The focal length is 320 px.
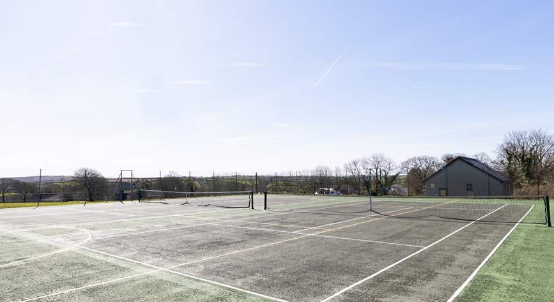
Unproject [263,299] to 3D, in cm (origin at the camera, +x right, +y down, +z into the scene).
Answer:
(-25, 270, 574)

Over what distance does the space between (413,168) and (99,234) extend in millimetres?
71879

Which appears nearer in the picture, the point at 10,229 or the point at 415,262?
the point at 415,262

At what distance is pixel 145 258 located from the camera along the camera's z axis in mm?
8782

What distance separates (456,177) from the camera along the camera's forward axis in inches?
2188

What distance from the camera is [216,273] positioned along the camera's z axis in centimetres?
742

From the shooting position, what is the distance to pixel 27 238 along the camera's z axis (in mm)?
11851

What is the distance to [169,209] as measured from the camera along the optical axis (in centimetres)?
2529

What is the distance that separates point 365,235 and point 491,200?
30.9 metres

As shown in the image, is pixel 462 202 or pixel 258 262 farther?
pixel 462 202

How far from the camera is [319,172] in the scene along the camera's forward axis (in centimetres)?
6873

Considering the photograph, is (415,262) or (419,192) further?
(419,192)

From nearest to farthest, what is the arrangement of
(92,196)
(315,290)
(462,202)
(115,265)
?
(315,290) < (115,265) < (462,202) < (92,196)

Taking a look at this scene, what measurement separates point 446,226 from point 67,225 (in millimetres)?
18378

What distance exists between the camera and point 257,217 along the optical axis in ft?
63.8

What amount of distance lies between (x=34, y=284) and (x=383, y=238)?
10.9m

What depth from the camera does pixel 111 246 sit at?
10.5 metres

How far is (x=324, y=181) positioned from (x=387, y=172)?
50.9ft

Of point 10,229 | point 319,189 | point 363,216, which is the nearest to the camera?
point 10,229

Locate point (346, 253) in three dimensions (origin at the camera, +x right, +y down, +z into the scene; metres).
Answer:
(2.06, 3.09, 9.75)

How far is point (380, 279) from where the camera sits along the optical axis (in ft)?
23.4

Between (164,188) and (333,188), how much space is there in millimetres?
32124

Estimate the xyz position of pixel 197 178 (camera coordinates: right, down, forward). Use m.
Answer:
(-12.71, 4.52, 50.85)
